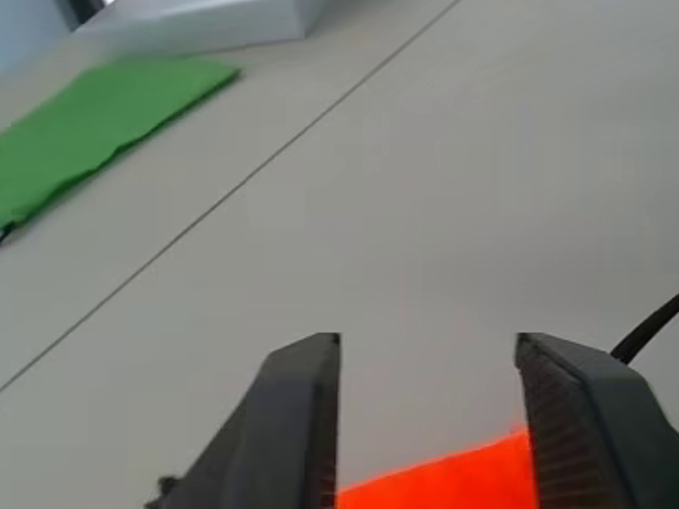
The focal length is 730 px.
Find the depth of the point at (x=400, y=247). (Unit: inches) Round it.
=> approx. 12 inches
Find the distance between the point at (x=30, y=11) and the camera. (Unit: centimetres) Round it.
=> approx. 93 centimetres
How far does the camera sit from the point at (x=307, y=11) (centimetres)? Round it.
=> approx. 55 centimetres
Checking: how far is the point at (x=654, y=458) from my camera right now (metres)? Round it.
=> approx. 0.07 metres
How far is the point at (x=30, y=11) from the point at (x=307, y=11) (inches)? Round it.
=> approx. 21 inches
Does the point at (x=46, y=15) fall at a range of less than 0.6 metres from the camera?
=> no
